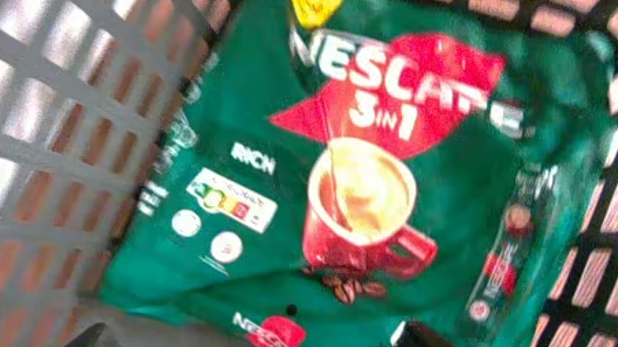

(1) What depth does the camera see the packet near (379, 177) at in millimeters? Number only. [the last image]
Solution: 211
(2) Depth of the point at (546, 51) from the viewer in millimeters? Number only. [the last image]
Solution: 238
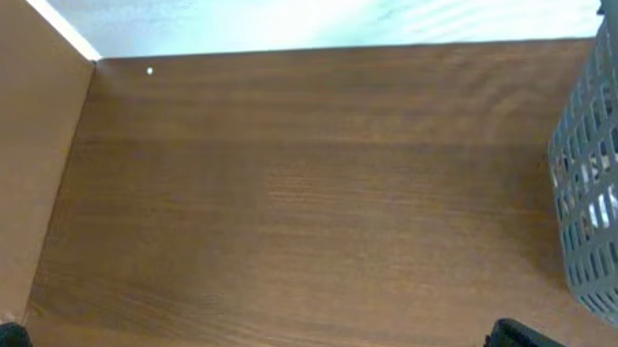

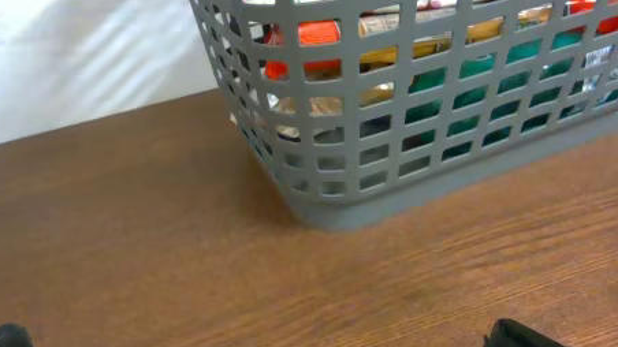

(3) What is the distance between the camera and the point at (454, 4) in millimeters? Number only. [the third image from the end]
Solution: 245
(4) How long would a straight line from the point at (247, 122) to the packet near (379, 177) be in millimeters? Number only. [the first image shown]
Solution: 76
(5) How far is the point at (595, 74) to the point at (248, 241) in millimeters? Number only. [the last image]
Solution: 287
